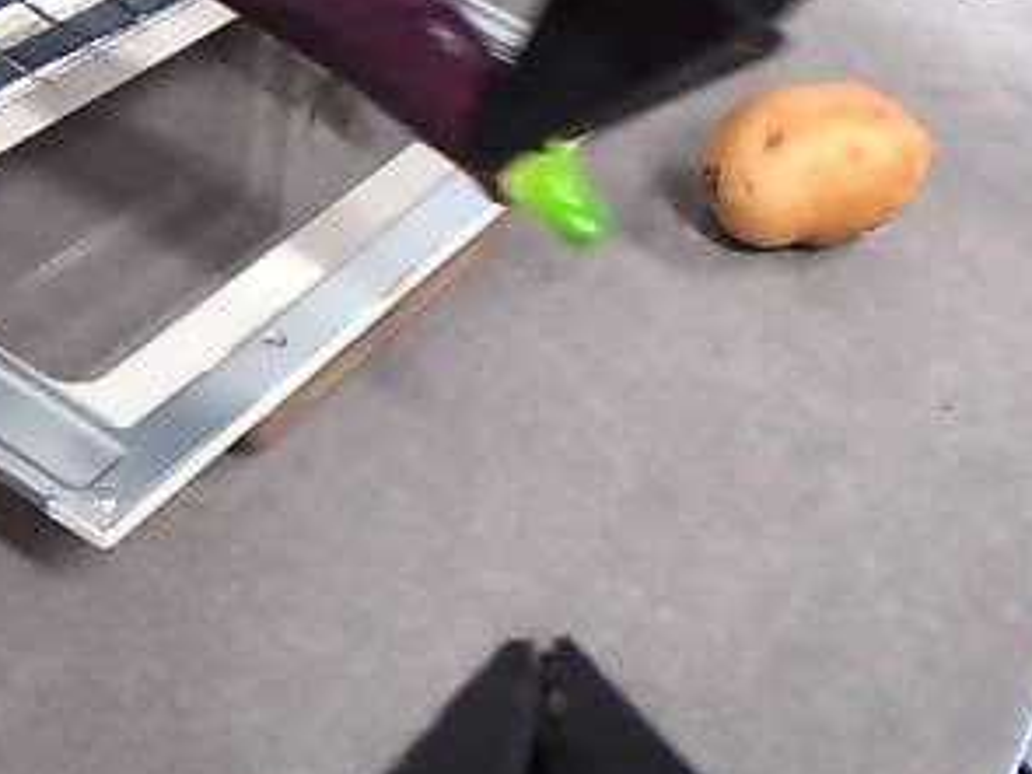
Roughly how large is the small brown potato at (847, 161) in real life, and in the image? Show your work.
Actual size ≈ 8.8 cm
Edge pixels: (701, 171), (927, 156)
Apparent size = sqrt((927 - 701)^2 + (171 - 156)^2) = 226 px
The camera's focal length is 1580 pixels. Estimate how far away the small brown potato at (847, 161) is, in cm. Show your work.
Distance = focal length * actual size / apparent size = 1580 * 8.8 / 226 = 61.5 cm
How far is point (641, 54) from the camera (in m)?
0.388
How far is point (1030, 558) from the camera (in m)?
0.540
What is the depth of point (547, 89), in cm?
40.1
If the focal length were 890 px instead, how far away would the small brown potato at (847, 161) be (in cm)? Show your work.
Distance = focal length * actual size / apparent size = 890 * 8.8 / 226 = 34.7 cm
